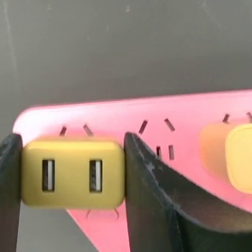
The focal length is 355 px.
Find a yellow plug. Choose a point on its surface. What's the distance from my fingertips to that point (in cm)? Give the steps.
Where the fingertips would meet: pixel (74, 145), depth ≈ 14.9 cm
Yellow plug: pixel (71, 177), depth ≈ 12.9 cm
Ahead = object depth − fingertip depth = 12.9 − 14.9 = -2.0 cm
Right of the fingertips ≈ -0.1 cm
Down from the fingertips ≈ 0.9 cm
Distance = √(ahead² + right² + down²) = √((-2.0)² + (-0.1)² + 0.9²) = 2.2 cm
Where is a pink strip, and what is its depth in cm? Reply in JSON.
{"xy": [111, 115], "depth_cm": 19.6}
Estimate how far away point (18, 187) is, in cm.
12.5
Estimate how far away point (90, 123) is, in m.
0.20
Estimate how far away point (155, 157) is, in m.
0.12
